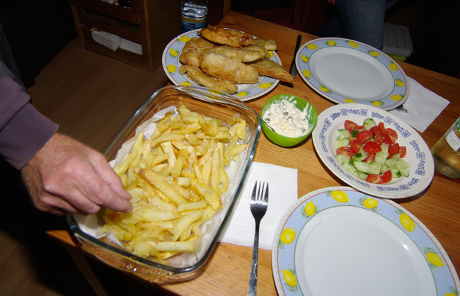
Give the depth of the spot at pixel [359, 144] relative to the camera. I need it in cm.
approximately 67.5cm

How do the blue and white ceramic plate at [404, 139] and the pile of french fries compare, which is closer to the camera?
the pile of french fries

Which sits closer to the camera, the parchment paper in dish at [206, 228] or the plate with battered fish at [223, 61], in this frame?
the parchment paper in dish

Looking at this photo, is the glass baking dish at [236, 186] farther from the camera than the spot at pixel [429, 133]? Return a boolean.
false

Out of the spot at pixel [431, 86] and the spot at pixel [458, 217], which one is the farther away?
the spot at pixel [431, 86]

